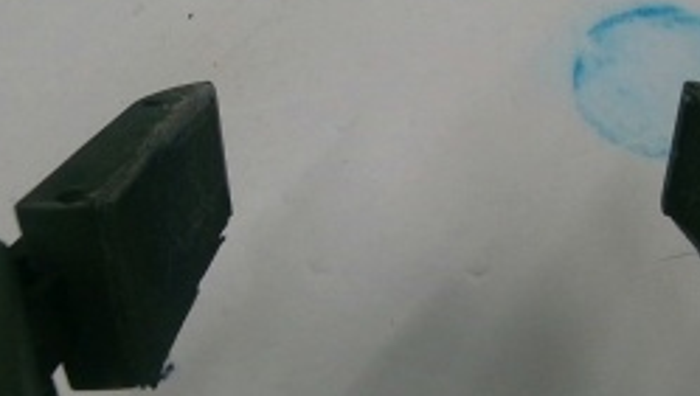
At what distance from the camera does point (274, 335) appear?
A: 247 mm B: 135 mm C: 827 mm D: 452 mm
B
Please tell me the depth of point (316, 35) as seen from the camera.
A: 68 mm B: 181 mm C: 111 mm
B
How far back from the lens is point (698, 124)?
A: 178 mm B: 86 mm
B
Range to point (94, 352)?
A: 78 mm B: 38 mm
A
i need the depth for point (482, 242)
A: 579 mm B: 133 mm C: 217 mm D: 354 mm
B
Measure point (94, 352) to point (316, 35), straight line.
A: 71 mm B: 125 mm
B
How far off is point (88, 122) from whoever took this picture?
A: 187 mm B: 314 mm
A
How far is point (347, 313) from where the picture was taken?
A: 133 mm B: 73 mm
A
